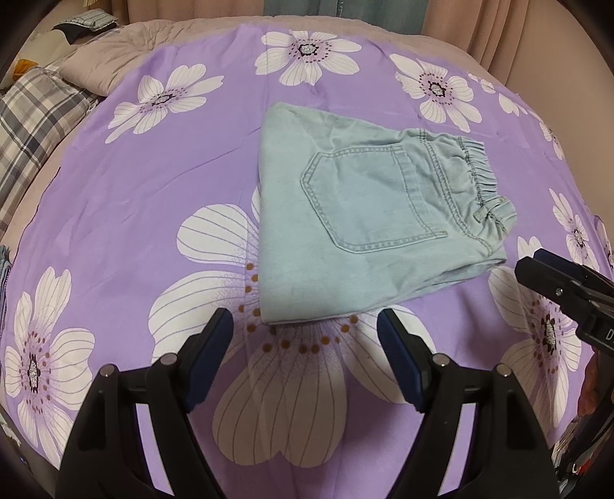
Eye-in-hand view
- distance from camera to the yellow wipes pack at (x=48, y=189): no yellow wipes pack visible
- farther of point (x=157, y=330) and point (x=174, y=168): point (x=174, y=168)
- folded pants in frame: yes
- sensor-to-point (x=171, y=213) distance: 194 mm
